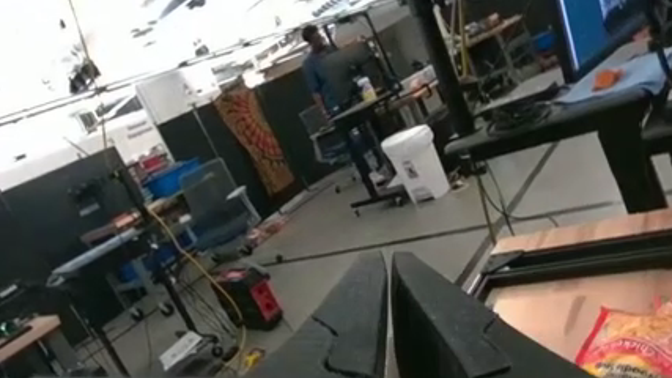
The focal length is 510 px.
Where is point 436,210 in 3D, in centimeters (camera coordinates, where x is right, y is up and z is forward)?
(79.6, -16.7, 401.8)

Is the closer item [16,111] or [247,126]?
[16,111]

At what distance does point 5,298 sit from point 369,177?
3.08 metres

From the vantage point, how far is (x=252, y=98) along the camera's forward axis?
5.28 m

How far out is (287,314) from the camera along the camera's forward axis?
3.42m

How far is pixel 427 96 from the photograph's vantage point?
4889 mm

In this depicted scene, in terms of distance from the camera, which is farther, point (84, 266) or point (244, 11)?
point (244, 11)

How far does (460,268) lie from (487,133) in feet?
6.04

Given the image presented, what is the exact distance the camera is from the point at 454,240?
10.954ft

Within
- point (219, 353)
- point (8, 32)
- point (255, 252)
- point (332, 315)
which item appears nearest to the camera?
point (332, 315)

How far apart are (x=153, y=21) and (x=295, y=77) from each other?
1499mm

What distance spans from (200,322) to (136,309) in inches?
31.42

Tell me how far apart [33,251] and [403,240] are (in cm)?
235.6

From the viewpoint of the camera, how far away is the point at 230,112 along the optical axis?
5.25 metres

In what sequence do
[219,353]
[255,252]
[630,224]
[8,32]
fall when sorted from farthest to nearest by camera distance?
[255,252] > [8,32] > [219,353] > [630,224]

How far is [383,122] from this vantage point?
4.83 m

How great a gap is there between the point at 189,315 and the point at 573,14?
3.20 m

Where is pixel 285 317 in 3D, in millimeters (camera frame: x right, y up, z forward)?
(-331, -848, 3385)

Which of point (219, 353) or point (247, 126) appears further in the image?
point (247, 126)

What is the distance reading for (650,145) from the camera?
1.00 meters

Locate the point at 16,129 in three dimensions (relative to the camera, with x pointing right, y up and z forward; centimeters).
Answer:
(-260.5, 48.2, 415.3)

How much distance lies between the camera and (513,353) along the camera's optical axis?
0.06 m

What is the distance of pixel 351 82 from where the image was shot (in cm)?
477.2
